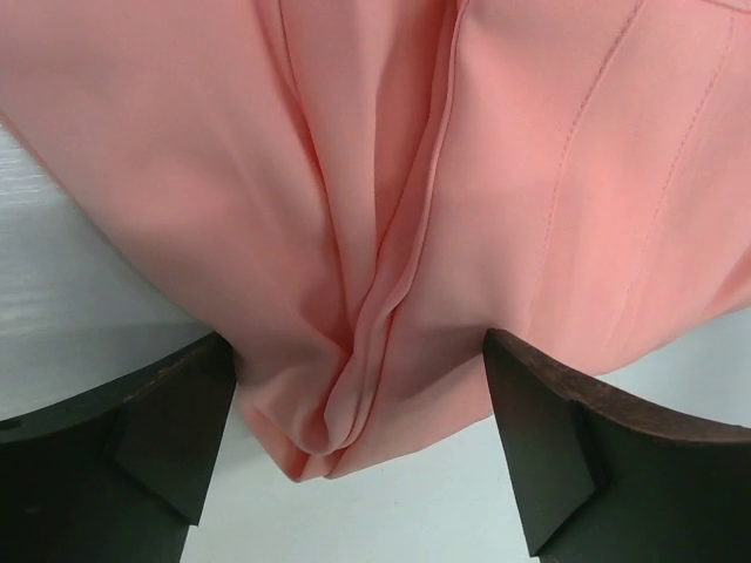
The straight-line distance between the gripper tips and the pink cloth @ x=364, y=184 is 50 mm.
